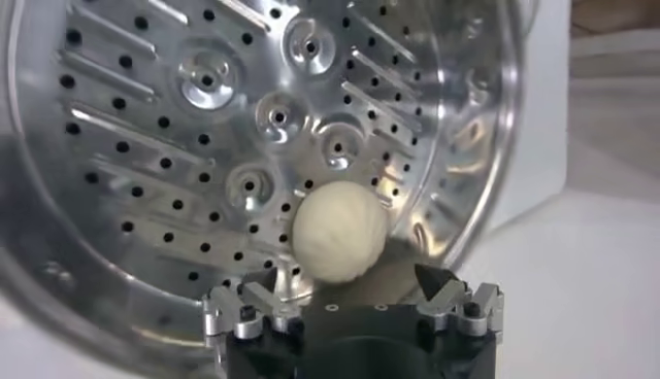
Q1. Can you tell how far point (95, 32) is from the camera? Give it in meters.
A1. 0.179m

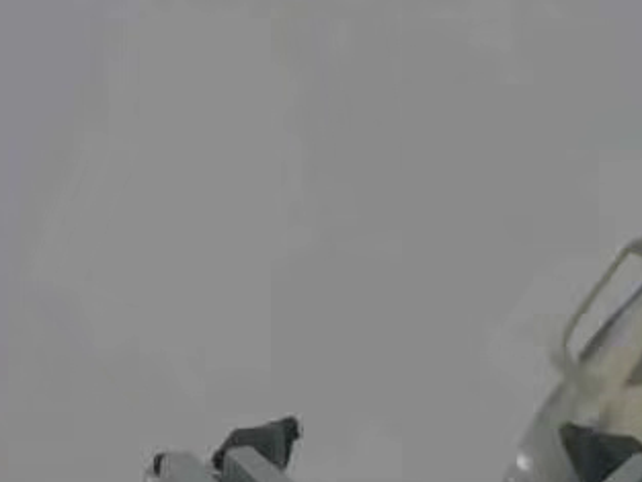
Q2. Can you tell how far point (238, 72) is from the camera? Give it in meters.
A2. 0.687m

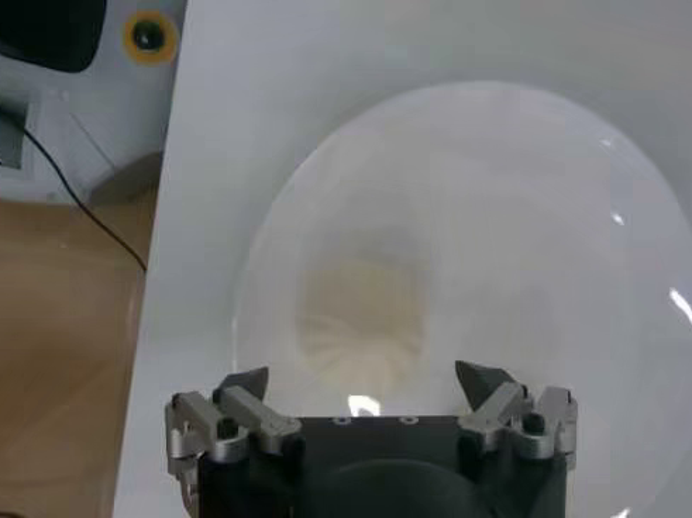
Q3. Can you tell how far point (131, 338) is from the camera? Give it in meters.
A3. 0.995m

